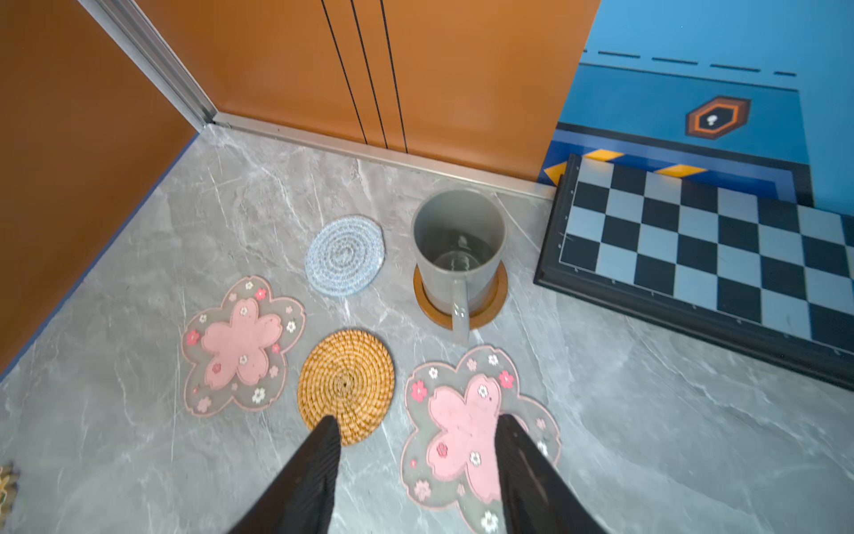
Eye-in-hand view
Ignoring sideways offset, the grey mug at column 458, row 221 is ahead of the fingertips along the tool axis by 22.2 centimetres.
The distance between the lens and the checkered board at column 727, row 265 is 29.8 centimetres.
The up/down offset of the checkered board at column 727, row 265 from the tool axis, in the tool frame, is 4.9 centimetres down.
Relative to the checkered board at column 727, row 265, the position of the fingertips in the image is lower.
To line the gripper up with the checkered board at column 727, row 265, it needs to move 30.7 centimetres right.
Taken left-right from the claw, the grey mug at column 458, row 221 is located 3.8 centimetres right.
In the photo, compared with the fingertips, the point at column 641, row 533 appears lower.
